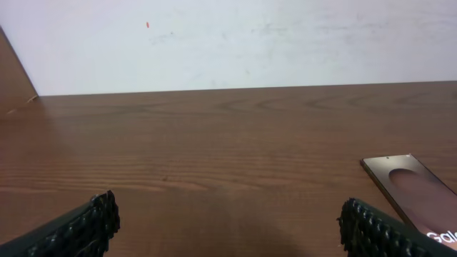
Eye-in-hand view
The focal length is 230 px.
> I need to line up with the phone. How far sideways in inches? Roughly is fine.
9 inches right
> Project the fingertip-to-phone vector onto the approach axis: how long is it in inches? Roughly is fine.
6 inches
